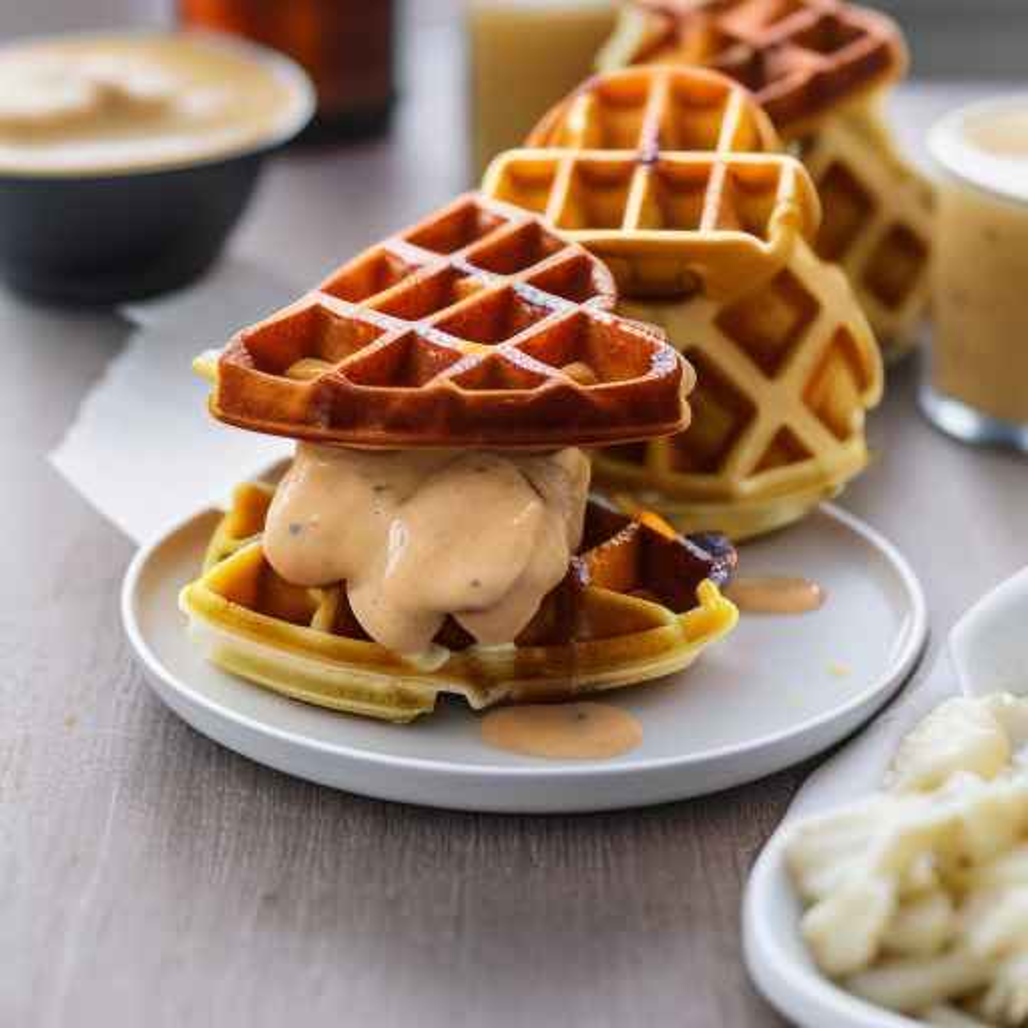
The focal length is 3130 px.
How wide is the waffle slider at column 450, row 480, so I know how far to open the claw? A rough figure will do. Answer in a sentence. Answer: The waffle slider at column 450, row 480 measures 13 centimetres across.
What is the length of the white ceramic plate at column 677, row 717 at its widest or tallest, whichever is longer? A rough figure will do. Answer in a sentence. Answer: The estimate for the length of the white ceramic plate at column 677, row 717 is 18 centimetres.
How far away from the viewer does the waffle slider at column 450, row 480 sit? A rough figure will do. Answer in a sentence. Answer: From where the picture was taken, the waffle slider at column 450, row 480 is about 72 centimetres away.
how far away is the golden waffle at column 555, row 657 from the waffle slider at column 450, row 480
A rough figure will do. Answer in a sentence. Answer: From the waffle slider at column 450, row 480 to the golden waffle at column 555, row 657 it is 5 centimetres.
